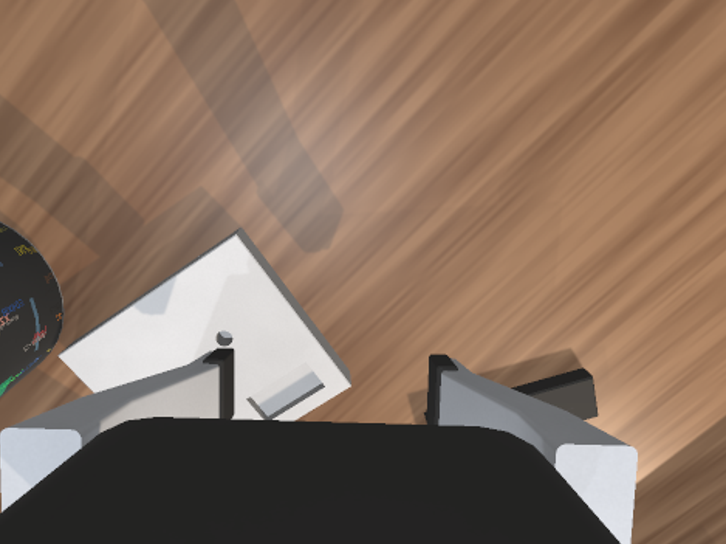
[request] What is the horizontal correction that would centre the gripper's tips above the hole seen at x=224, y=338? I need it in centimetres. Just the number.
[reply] 4
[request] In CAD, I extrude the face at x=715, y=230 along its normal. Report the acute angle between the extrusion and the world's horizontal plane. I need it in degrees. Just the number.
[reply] 90
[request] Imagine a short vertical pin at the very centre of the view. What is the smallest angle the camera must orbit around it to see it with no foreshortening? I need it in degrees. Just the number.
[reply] 72
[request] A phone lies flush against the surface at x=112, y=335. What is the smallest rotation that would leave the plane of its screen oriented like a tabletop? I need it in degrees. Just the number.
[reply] 0
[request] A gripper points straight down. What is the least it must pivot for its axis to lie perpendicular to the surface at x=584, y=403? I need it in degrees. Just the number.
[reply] 0
